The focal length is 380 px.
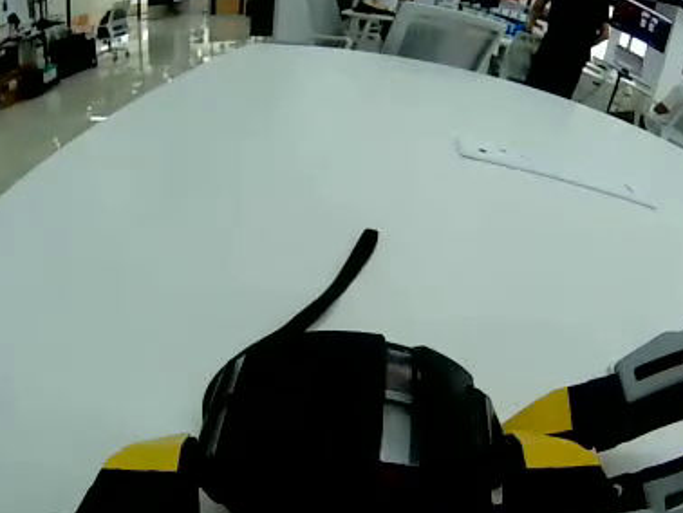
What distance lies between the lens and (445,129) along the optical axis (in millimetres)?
454

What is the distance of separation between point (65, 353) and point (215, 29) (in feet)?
18.200

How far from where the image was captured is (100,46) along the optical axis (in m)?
3.848

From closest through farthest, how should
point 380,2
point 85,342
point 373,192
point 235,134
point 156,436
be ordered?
1. point 156,436
2. point 85,342
3. point 373,192
4. point 235,134
5. point 380,2

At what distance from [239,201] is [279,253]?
2.71 inches

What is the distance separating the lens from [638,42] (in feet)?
7.571

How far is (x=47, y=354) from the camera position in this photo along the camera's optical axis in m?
0.157

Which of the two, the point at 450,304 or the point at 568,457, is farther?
the point at 450,304

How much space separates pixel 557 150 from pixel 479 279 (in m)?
0.357

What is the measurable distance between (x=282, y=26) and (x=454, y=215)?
5.278 meters

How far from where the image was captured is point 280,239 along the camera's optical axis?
0.822 feet

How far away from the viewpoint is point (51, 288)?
0.627ft

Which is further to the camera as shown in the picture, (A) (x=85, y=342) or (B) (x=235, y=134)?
(B) (x=235, y=134)

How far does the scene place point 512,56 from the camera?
2541 millimetres

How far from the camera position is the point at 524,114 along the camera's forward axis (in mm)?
593

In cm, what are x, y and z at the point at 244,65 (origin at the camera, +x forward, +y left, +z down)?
(62.7, 18.3, -34.7)

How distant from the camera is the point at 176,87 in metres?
0.505

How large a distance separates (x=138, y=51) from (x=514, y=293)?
5.205 metres

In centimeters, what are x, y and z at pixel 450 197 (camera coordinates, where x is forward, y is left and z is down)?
(31.7, -9.3, -5.1)

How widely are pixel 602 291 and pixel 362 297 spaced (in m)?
0.187

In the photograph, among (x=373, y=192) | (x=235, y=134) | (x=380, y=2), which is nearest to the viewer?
(x=373, y=192)

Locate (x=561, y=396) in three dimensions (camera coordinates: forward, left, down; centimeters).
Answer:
(12.9, -8.7, 5.7)

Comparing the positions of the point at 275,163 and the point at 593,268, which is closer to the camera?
the point at 593,268
